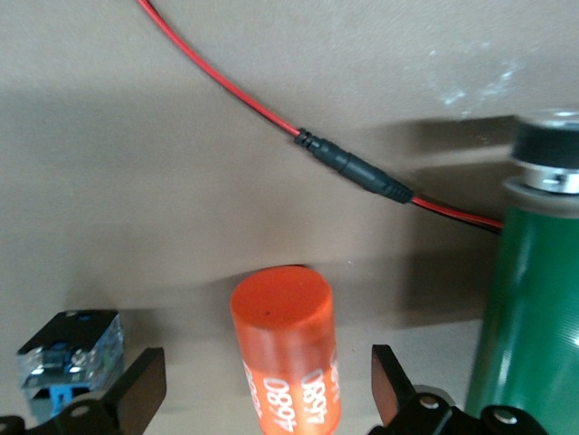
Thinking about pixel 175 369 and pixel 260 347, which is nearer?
pixel 260 347

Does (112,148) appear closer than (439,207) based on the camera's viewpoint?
Yes

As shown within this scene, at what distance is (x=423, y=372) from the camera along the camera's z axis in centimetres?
21.8

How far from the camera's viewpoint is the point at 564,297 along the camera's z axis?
116 millimetres

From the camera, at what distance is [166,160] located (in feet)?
0.498

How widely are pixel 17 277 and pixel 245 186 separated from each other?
0.396 ft

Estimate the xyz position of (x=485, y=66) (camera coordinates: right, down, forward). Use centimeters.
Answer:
(8.2, -6.6, 14.7)

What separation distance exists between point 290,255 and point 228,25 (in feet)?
0.342

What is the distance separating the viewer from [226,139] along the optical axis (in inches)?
5.92

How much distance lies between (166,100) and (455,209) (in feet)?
0.468

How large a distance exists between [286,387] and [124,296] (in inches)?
3.67

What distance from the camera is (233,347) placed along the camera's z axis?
198 mm

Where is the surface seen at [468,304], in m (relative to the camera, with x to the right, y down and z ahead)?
(0.100, 0.048, 0.199)

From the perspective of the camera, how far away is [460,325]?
0.205 metres

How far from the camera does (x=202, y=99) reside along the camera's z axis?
14.3 cm

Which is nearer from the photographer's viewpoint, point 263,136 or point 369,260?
point 263,136

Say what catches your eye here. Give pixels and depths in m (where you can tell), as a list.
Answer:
- orange cylinder (284, 349): 0.145 m
- red cable (225, 85)

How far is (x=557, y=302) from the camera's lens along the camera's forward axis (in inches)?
4.58
